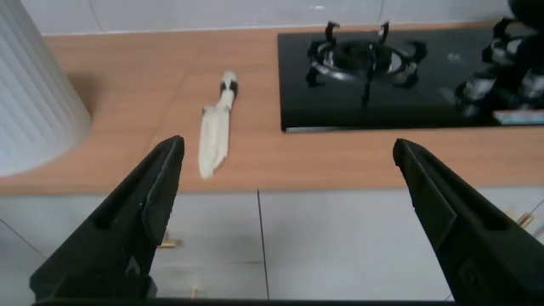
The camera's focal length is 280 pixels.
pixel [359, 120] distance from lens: 409mm
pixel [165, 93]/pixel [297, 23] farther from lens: pixel [297, 23]
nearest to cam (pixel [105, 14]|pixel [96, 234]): pixel [96, 234]
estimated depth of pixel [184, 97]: 461mm
